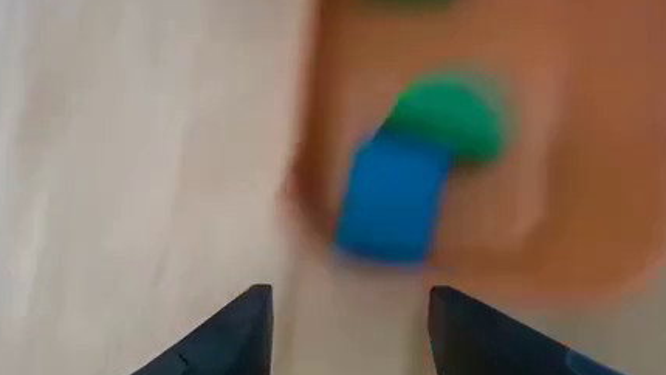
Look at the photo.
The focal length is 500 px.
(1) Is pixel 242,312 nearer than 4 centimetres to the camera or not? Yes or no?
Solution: No
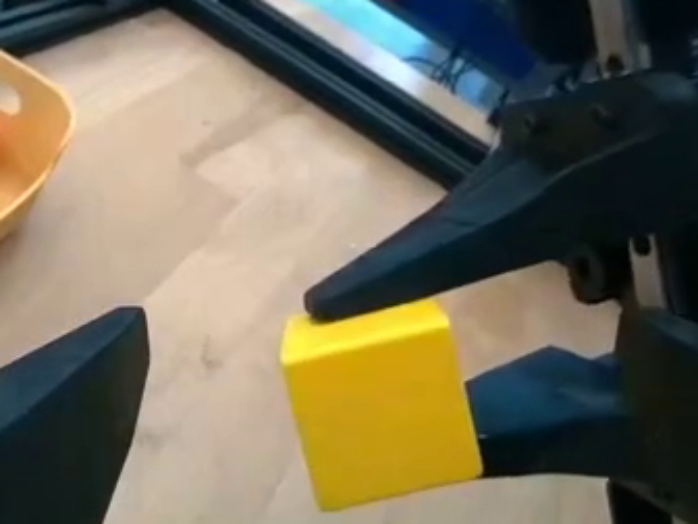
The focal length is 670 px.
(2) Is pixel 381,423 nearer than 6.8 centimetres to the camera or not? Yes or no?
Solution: No
